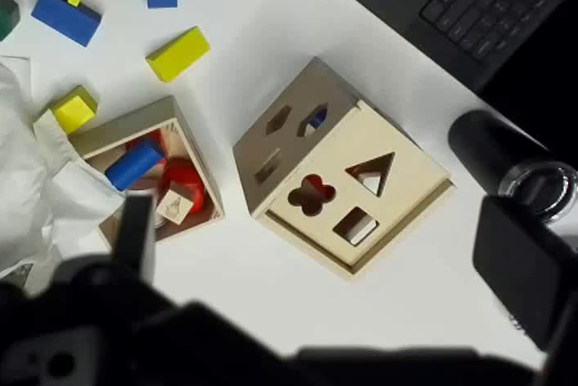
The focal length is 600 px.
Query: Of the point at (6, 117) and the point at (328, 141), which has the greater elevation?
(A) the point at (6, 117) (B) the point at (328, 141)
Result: (B)
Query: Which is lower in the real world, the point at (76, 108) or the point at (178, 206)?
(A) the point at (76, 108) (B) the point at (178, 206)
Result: (A)
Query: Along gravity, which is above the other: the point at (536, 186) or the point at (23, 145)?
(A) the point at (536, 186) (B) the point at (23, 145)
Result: (A)
